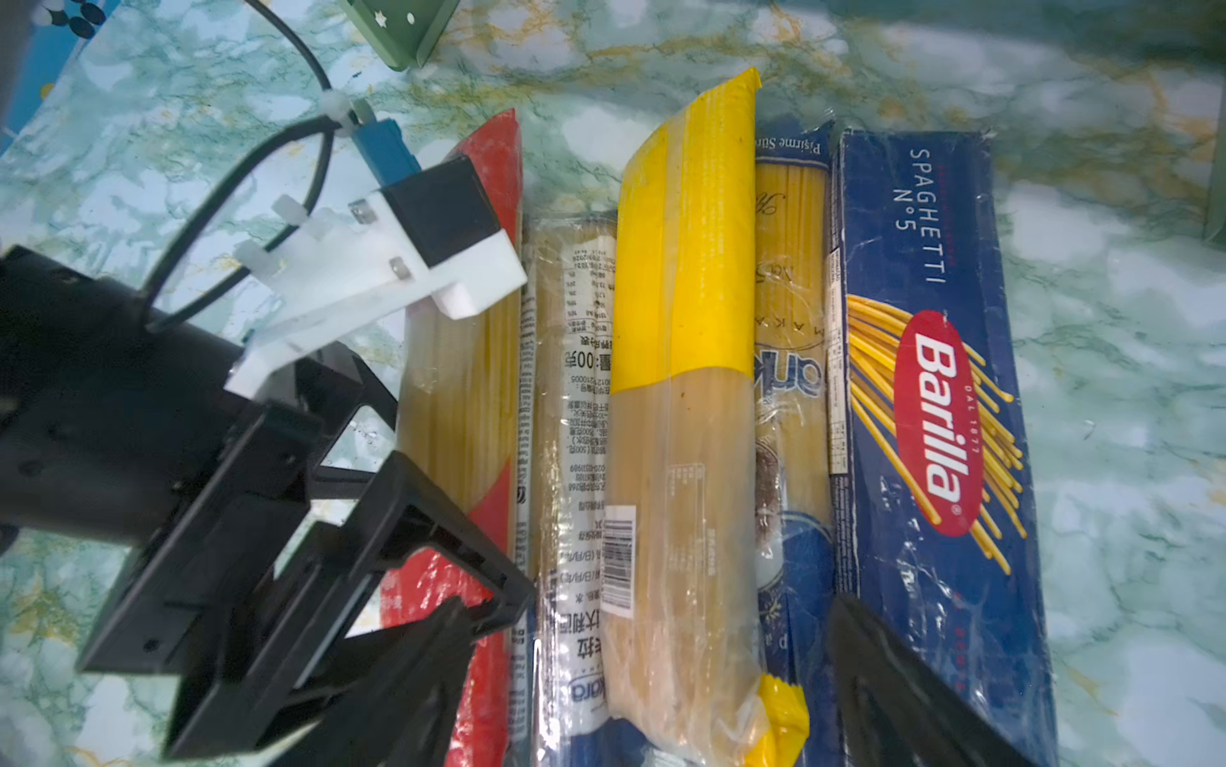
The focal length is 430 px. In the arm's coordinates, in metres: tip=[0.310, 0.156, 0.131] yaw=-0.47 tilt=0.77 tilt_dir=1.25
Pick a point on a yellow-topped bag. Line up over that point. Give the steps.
Yellow-topped bag: pixel (679, 597)
Spot straight below the gripper: (666, 578)
Offset right in the image ≈ 0.004 m
Offset up in the image ≈ -0.005 m
Image right, in the arm's axes = (cos(yaw), sin(yaw)) = (cos(-0.47), sin(-0.47)) = (0.892, -0.453)
Image up, in the arm's axes = (-sin(yaw), cos(yaw)) = (0.453, 0.892)
Move = offset right * image right + offset up * image up = 0.004 * (0.892, -0.453) + (-0.005) * (0.453, 0.892) = (0.001, -0.006) m
New position = tip + move = (0.310, 0.156) + (0.001, -0.006) = (0.311, 0.150) m
Distance to move = sqrt(0.001^2 + (-0.006)^2) = 0.006 m
Lined up before moving (within 0.02 m)? 0.006 < 0.02, so yes
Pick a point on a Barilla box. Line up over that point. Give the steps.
Barilla box: pixel (930, 461)
Spot straight below the gripper: (666, 578)
Offset right in the image ≈ 0.099 m
Offset up in the image ≈ 0.037 m
Image right, in the arm's axes = (cos(yaw), sin(yaw)) = (cos(-0.47), sin(-0.47)) = (0.892, -0.453)
Image up, in the arm's axes = (-sin(yaw), cos(yaw)) = (0.453, 0.892)
Move = offset right * image right + offset up * image up = 0.099 * (0.892, -0.453) + 0.037 * (0.453, 0.892) = (0.105, -0.012) m
New position = tip + move = (0.310, 0.156) + (0.105, -0.012) = (0.415, 0.144) m
Distance to move = sqrt(0.105^2 + (-0.012)^2) = 0.106 m
Lined up before moving (within 0.02 m)? 0.106 >= 0.02, so no
